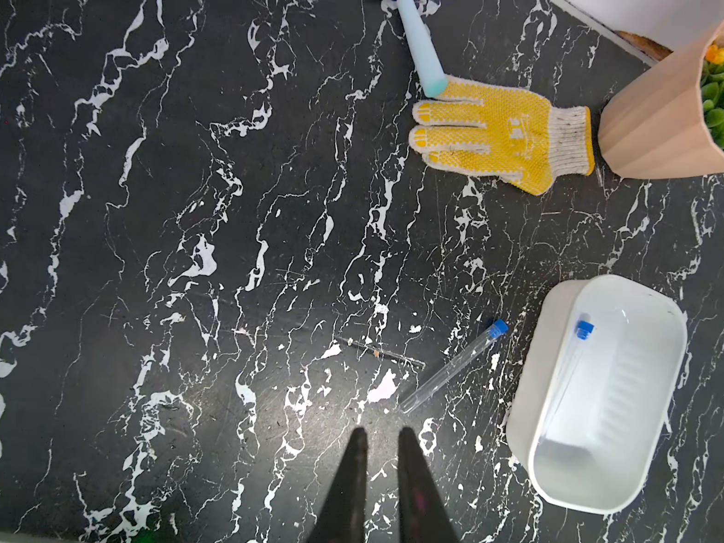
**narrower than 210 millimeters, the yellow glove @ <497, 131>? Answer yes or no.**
yes

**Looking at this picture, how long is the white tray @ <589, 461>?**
about 248 millimeters

